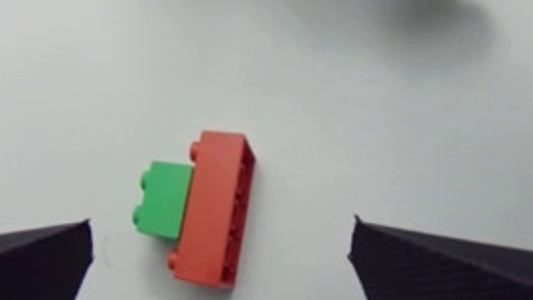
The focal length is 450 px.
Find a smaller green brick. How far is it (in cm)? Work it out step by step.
Pixel: (166, 180)
Edges: (154, 235), (169, 162)
Size in the image = √((169 − 154)² + (235 − 162)²) = 75 px
Physical size ≈ 3.1 cm
Depth = focal length × physical size ÷ size in the image = 450 × 3.1 ÷ 75 = 18.6 cm
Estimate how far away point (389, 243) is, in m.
0.088
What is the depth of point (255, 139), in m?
0.218
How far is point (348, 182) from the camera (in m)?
0.198
